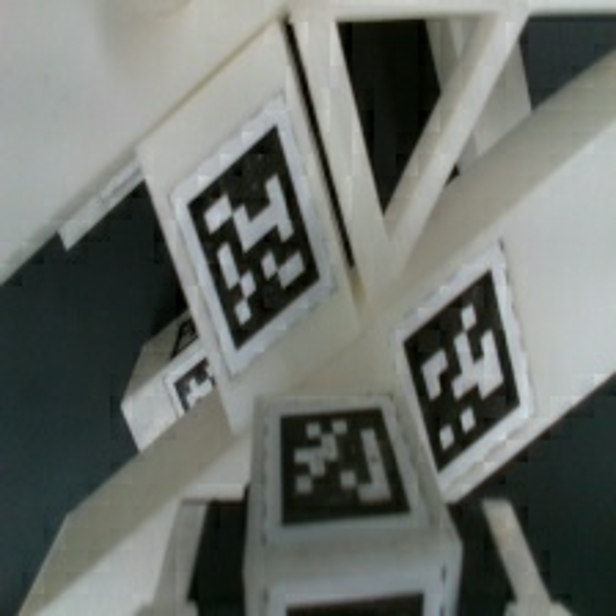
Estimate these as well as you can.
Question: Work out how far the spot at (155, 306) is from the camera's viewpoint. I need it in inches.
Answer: ~7.6 in.

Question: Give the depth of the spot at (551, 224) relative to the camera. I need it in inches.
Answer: ~3.5 in.

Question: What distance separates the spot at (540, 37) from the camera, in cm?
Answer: ~17.7 cm.

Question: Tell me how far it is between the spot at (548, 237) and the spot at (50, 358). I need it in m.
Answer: ~0.198 m.

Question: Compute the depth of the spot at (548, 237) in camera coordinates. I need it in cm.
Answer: ~9.0 cm.

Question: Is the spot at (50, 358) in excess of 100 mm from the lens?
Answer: Yes.

